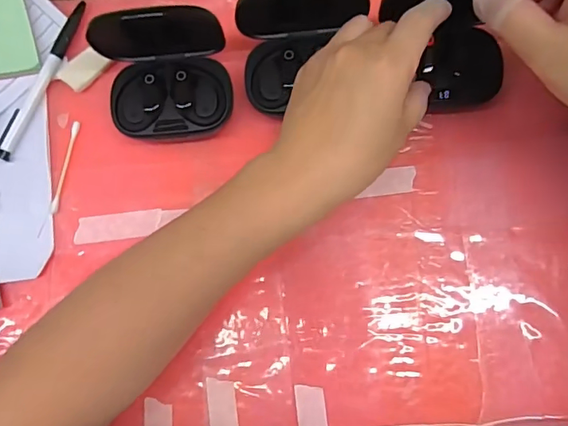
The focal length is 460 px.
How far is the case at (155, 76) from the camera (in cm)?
32.1
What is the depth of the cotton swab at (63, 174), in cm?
34.7
